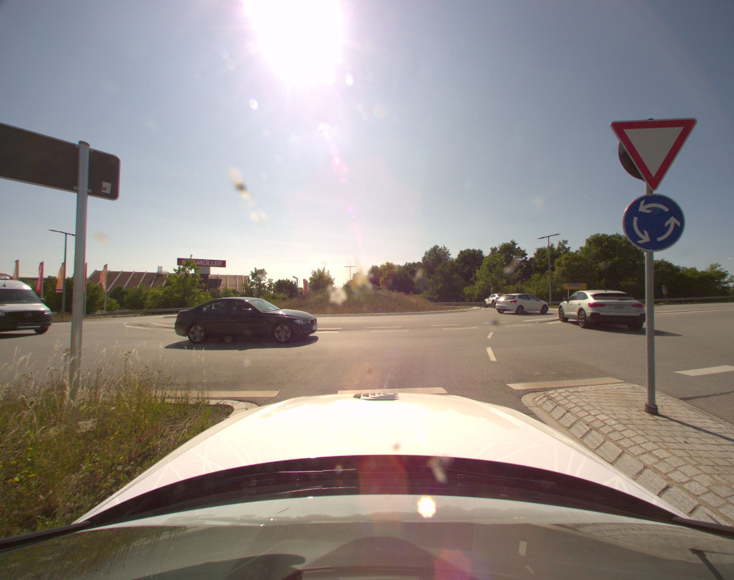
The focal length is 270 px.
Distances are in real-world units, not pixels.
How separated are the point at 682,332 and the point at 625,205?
10.7 meters

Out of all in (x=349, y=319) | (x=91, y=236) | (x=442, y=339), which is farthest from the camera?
(x=349, y=319)

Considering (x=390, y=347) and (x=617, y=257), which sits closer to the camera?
(x=390, y=347)

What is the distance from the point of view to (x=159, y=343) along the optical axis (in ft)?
29.5

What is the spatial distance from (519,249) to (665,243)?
6900 centimetres

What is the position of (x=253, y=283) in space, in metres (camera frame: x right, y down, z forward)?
(-26.23, -1.10, 60.86)

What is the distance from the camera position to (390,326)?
12318 millimetres

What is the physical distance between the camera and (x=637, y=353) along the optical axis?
6.28 meters

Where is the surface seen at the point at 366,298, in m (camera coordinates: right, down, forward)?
(-0.57, 1.00, 26.16)

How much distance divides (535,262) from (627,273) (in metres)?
14.6

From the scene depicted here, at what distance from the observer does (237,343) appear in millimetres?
8491

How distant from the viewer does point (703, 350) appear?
21.7 feet

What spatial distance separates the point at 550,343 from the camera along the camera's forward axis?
765 cm

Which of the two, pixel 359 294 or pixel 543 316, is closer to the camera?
pixel 543 316

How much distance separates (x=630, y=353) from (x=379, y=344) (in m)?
5.98

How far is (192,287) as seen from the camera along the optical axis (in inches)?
1769

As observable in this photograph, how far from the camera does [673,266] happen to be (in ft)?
184

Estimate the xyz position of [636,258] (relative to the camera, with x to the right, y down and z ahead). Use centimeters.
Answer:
(4841, -538, 5033)

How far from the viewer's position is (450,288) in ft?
177

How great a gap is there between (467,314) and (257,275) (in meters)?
53.8

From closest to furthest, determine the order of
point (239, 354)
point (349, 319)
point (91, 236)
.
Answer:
point (91, 236) < point (239, 354) < point (349, 319)

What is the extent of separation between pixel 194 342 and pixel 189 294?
44.1 m

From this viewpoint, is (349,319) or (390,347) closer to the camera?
(390,347)
